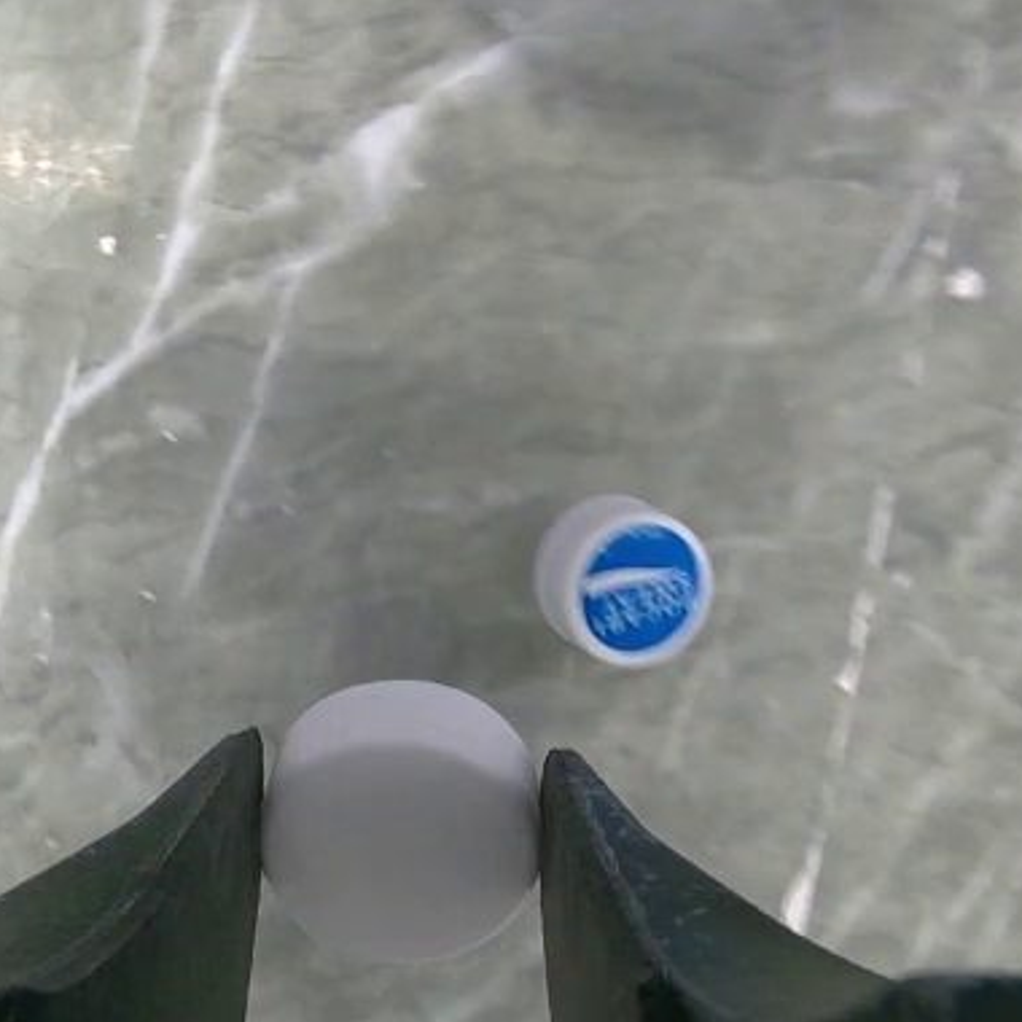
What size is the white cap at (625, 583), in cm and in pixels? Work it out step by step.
Actual size ≈ 3.4 cm
Endpoints: (545, 540), (704, 625)
Size in the image = √((704 - 545)² + (625 - 540)²) = 180 px
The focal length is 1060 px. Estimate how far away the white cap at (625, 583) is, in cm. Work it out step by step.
Depth = focal length · actual size / size in the image = 1060 · 3.4 / 180 = 20.0 cm
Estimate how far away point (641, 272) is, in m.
0.19
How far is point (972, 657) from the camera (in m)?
0.24
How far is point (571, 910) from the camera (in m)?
0.09
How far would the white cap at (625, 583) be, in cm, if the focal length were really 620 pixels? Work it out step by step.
Depth = focal length · actual size / size in the image = 620 · 3.4 / 180 = 11.7 cm
